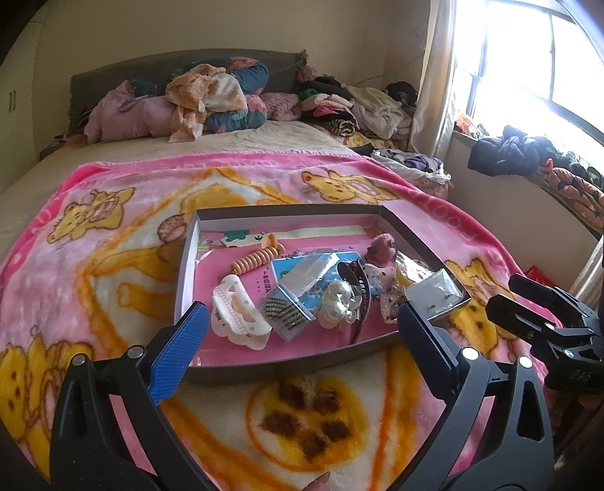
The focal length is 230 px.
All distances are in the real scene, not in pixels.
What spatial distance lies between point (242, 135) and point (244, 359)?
3.199 ft

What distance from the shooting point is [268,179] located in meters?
0.51

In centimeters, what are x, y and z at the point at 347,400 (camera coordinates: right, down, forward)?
(3.7, 13.1, 15.5)

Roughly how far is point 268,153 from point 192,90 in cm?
60.7

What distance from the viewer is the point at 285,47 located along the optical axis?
1571 millimetres

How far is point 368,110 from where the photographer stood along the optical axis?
1478 mm

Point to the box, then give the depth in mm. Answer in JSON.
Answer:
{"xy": [286, 368], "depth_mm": 154}

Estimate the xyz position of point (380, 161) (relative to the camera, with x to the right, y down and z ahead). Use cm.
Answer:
(49.7, -49.3, 134.5)

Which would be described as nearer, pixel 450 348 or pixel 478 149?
pixel 450 348

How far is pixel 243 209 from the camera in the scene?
31.8 cm

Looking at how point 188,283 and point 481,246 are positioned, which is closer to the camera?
point 188,283

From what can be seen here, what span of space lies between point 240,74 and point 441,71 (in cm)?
143.6

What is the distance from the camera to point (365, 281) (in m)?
0.23

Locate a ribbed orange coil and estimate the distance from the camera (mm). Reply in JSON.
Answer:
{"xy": [256, 258], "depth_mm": 265}

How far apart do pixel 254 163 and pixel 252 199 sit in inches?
8.48

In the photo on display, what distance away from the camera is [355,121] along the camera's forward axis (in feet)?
4.86

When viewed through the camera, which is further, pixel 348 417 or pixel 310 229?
pixel 310 229

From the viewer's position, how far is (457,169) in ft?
4.71

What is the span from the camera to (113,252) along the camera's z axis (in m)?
0.25
